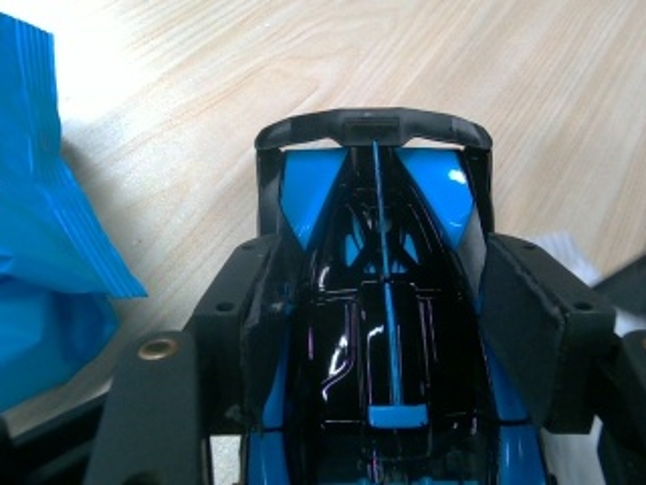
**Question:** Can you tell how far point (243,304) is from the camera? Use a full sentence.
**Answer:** Point (243,304) has a depth from the camera of 7.2 centimetres.

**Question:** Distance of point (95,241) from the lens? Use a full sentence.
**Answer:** Seen from the camera, point (95,241) lies at a depth of 11.4 centimetres.

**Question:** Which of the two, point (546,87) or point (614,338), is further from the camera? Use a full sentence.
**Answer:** Of point (546,87) and point (614,338), the camera is farther from point (546,87).

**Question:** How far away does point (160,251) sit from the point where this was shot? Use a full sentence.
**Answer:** The photo places point (160,251) at a depth of 14.5 centimetres.

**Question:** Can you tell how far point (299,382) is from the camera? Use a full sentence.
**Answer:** The camera depth at point (299,382) is 8.3 centimetres.

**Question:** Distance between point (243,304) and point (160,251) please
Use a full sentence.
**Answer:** distance from point (243,304) to point (160,251) is roughly 8.3 centimetres

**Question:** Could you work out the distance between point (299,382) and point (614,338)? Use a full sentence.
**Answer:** From point (299,382) to point (614,338) it is 5.3 centimetres.

